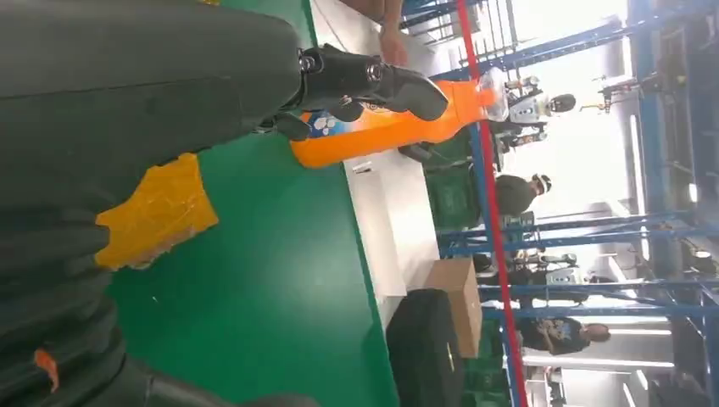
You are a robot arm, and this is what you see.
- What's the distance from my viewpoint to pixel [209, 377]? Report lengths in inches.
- 14.1 in from the camera.
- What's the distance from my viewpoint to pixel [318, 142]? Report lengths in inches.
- 22.3 in from the camera.
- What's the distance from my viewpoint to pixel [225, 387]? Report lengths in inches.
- 14.6 in from the camera.
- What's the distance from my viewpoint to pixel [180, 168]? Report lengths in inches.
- 14.7 in from the camera.
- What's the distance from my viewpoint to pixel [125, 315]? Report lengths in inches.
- 12.2 in from the camera.
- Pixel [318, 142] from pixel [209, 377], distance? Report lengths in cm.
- Around 35.2 cm.
